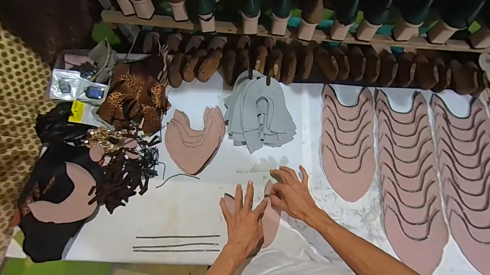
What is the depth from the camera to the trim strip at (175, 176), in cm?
63.8
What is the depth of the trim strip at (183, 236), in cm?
59.1
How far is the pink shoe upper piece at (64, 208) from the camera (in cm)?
59.6
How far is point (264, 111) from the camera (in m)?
0.61
